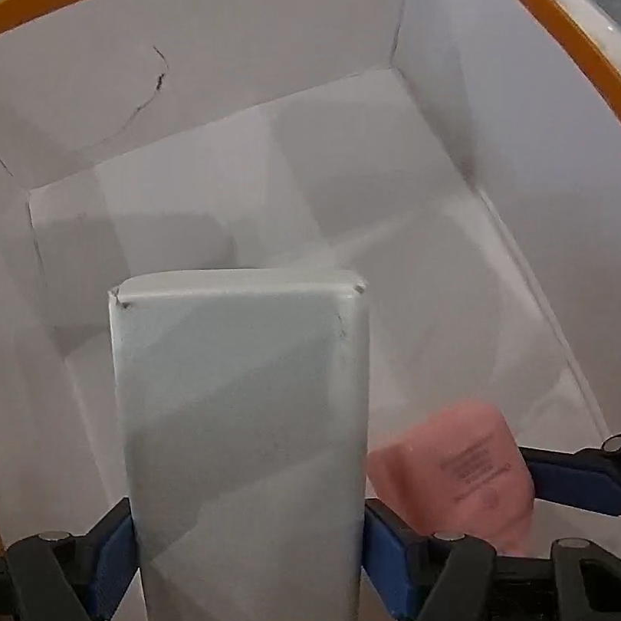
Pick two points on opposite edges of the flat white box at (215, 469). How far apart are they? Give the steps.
True size ≈ 5.4 cm
Edges: (125, 473), (364, 465)
Size in the image = √((364 - 125)² + (473 - 465)²) = 239 px
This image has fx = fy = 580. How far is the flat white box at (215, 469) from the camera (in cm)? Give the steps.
Distance = focal length · true size / size in the image = 580 · 5.4 / 239 = 13.1 cm
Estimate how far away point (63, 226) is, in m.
0.258
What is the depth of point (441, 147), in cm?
26.0
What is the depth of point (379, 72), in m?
0.272
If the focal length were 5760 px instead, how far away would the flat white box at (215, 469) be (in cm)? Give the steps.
Distance = focal length · true size / size in the image = 5760 · 5.4 / 239 = 130.1 cm
